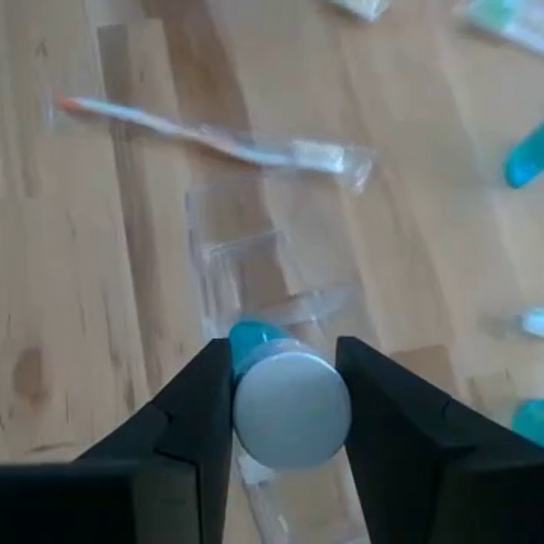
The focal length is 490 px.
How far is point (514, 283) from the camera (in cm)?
28.8
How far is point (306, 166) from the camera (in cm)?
30.4
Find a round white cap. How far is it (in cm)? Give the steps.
Location: (292, 405)
Edge pixels: (291, 351), (291, 467)
Size in the image = 467 - 351 = 116 px
Actual size: about 2.1 cm
Depth = focal length * actual size / size in the image = 490 * 2.1 / 116 = 8.9 cm
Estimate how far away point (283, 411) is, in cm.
9.0
